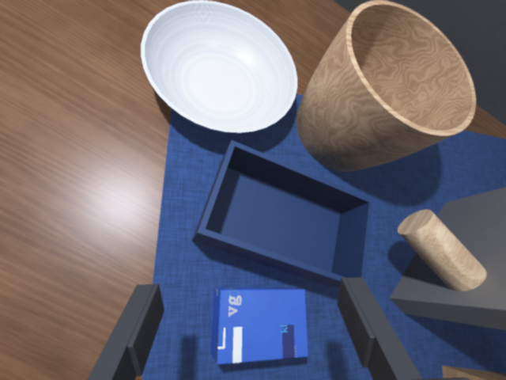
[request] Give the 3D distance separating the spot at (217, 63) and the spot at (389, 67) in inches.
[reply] 8.0 inches
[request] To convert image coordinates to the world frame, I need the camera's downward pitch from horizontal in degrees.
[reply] 65 degrees
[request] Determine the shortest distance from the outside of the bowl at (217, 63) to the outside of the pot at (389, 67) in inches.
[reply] 0.4 inches
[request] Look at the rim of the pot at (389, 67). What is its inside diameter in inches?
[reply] 5.2 inches
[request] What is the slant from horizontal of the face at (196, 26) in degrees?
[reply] 47 degrees
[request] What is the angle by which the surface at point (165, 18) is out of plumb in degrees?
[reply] 26 degrees
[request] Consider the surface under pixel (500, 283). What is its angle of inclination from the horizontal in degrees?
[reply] 90 degrees
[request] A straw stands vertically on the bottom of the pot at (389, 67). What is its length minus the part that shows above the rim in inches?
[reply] 4.5 inches
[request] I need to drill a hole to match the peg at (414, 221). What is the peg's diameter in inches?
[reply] 1.3 inches
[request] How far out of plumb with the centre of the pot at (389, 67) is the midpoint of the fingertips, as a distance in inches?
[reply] 9.4 inches
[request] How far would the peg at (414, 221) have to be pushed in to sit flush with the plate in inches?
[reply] 2.7 inches
